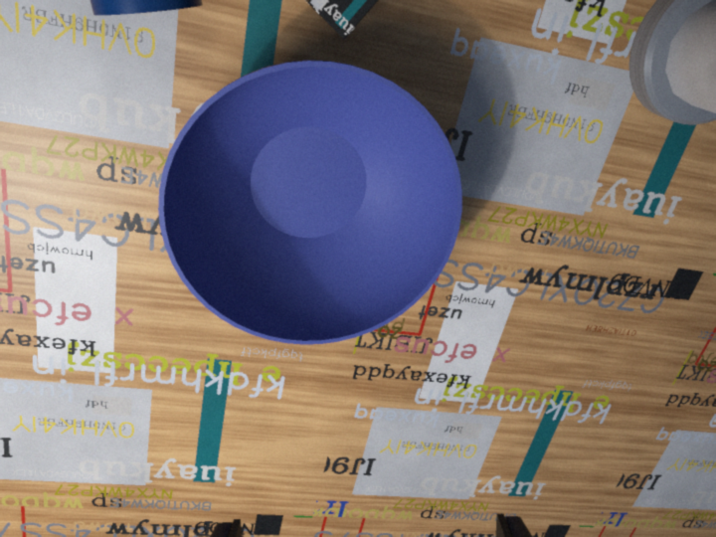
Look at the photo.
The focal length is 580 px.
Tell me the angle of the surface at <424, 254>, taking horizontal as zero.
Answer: Around 66°.
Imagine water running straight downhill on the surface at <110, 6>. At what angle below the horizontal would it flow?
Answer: Around 29°.
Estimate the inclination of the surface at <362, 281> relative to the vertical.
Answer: Around 40°.
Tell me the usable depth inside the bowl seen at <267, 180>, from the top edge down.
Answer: Around 6.0 cm.
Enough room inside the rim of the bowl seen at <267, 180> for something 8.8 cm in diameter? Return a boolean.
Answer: True
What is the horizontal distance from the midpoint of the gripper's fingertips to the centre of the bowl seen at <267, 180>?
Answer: Around 0.7 cm.
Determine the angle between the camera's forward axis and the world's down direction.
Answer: Around 28°.
